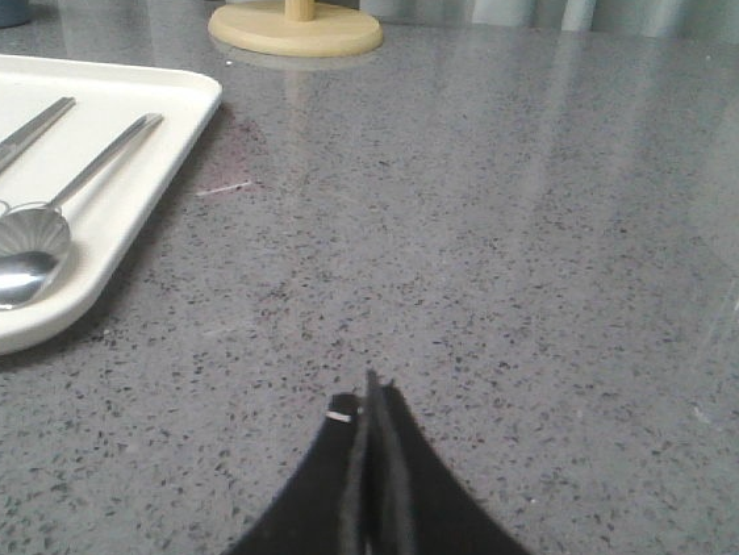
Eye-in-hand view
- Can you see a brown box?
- No.
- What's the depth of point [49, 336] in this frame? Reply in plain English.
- Seen from the camera, point [49, 336] lies at a depth of 20.3 cm.
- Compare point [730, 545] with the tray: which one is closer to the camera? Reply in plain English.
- When point [730, 545] and the tray are compared by distance to the camera, the closer is point [730, 545].
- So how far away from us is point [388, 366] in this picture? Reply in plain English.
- The distance between the lens and point [388, 366] is 21.4 cm.
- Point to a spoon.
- [20, 247]
